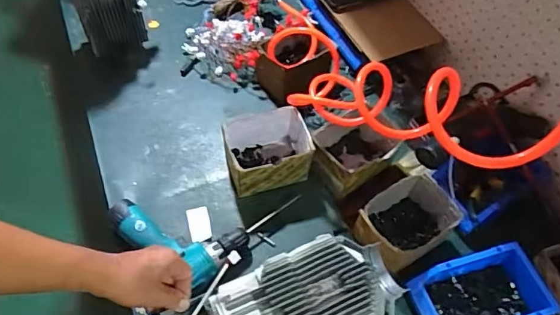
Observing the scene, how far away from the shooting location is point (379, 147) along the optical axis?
0.907 metres

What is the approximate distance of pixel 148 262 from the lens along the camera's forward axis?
1.803 ft

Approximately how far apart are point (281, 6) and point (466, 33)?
406 millimetres

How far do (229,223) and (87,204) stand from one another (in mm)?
1299

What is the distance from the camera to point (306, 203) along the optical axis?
0.839 m

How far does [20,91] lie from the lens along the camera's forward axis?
73.77 inches

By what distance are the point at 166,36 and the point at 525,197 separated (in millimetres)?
826

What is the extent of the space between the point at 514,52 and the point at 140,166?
0.721 m

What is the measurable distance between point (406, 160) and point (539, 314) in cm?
34.1

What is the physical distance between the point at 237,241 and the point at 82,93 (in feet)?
4.374

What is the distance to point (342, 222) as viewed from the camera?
85.8 cm

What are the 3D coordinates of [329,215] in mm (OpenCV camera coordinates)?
(91, 106, 848)

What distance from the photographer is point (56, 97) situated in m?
1.837

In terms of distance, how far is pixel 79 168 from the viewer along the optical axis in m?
1.855

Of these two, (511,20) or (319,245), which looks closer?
(319,245)

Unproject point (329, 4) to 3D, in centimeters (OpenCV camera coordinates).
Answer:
(11.4, -35.2, 105.5)

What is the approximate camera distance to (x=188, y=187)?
0.853 meters

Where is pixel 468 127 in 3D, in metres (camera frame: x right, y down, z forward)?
(0.338, -0.054, 0.835)

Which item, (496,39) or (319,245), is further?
(496,39)

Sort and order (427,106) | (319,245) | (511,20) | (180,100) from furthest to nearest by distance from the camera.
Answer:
(180,100) > (511,20) > (319,245) > (427,106)

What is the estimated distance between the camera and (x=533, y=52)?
0.806 metres

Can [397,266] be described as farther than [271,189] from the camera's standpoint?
No

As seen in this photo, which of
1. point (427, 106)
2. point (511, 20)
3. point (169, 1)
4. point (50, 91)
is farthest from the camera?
point (50, 91)
